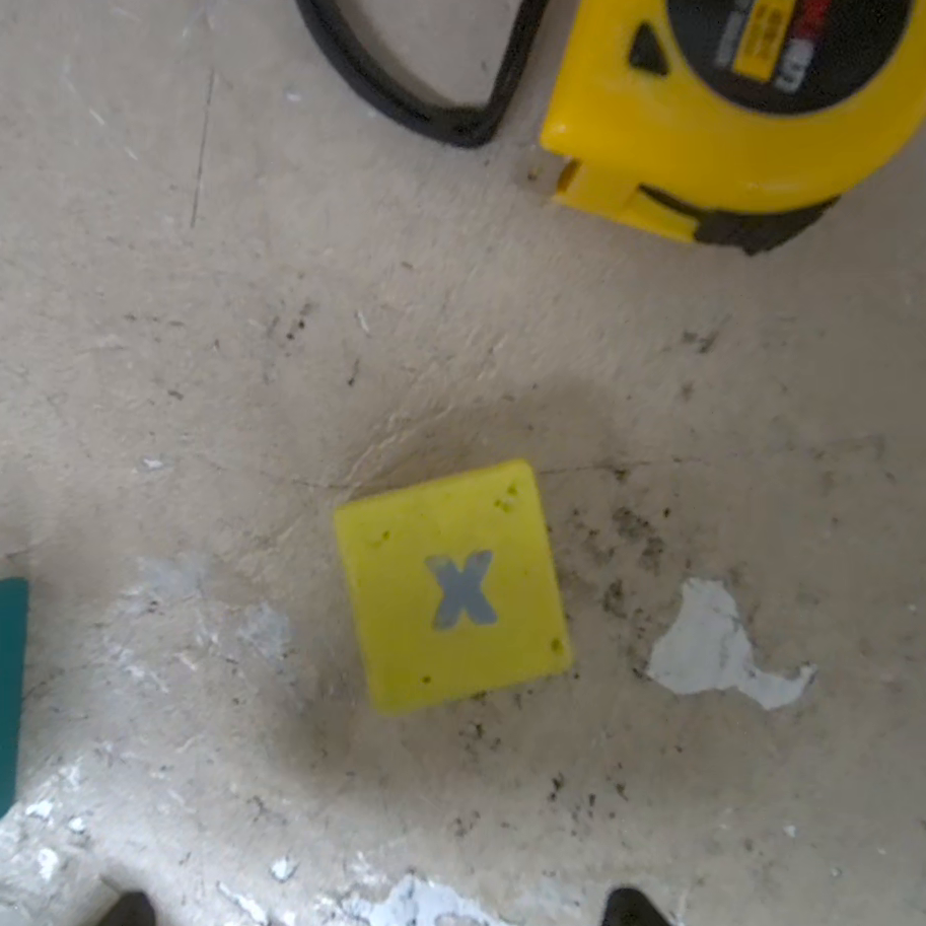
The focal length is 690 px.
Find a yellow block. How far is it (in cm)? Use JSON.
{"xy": [448, 557], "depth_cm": 9.8}
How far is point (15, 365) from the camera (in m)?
0.12
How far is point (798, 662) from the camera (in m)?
0.13
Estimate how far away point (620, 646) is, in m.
0.13
